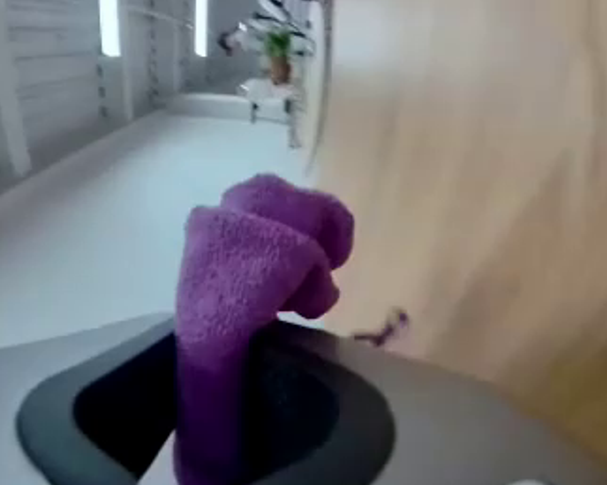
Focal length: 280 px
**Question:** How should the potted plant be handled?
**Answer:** Hold the pot and keep it upright.

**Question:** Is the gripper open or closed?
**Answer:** Closed on the purple fabric, it seems.

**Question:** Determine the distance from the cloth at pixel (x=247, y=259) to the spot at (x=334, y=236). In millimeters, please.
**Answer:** 41

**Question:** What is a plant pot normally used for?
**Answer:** It holds soil for a plant to grow in.

